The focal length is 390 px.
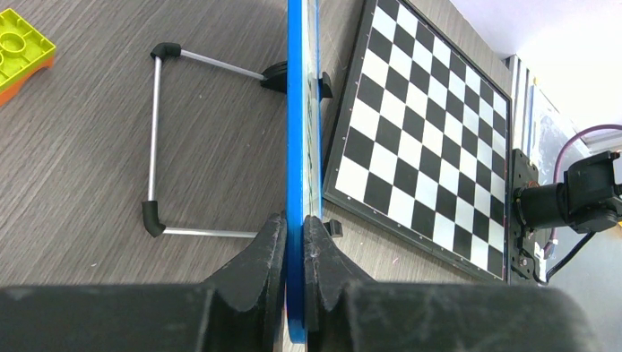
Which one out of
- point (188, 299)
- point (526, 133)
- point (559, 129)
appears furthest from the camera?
point (559, 129)

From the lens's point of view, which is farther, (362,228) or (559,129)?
(559,129)

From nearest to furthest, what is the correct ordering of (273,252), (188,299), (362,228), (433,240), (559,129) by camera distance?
1. (188,299)
2. (273,252)
3. (362,228)
4. (433,240)
5. (559,129)

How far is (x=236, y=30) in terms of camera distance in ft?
1.189

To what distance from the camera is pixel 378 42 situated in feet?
1.507

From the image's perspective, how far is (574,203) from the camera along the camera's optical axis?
0.497 m

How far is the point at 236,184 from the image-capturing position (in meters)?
0.326

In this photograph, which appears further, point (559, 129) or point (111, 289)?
point (559, 129)

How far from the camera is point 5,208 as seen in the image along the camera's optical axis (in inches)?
8.99

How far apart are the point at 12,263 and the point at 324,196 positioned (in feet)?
0.774

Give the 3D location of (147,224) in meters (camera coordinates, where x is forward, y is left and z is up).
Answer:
(0.272, 0.117, -0.034)

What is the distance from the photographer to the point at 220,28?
0.353 meters

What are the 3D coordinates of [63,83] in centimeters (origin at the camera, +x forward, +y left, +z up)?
(26.3, 17.3, 6.4)

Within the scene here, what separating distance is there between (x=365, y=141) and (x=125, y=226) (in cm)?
24.3

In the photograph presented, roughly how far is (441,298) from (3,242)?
27.4cm

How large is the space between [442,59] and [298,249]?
0.507m

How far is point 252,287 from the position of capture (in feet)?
0.256

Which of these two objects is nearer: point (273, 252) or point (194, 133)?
point (273, 252)

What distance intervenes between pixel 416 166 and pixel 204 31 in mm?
266

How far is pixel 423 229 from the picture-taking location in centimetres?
42.8

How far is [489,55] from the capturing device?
0.682 meters

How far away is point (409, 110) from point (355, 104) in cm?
8.8

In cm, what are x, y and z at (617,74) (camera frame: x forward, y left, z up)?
(71.5, -55.7, 18.4)
